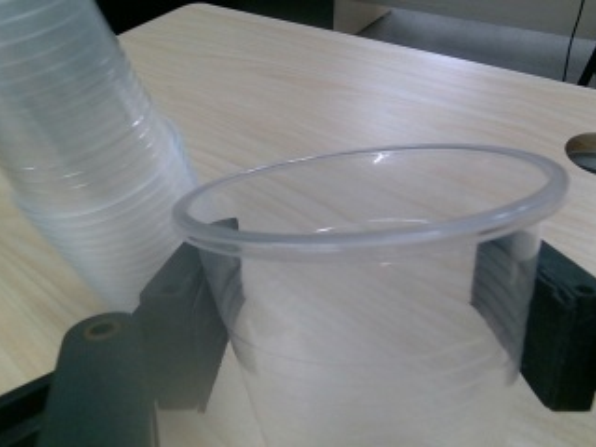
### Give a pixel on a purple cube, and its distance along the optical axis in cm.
Purple cube not found.

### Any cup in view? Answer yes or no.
Yes.

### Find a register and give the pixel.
Not in the image.

